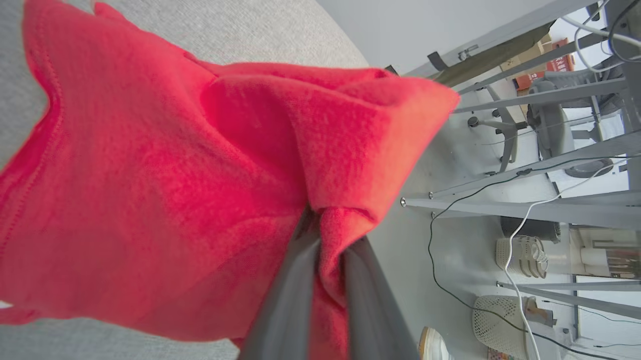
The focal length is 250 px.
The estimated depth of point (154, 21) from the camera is 0.6 feet.
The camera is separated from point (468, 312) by 4.2 feet.
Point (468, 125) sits 5.2 feet from the camera.
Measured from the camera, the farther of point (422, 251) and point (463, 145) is point (463, 145).
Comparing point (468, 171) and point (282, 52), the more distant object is point (468, 171).
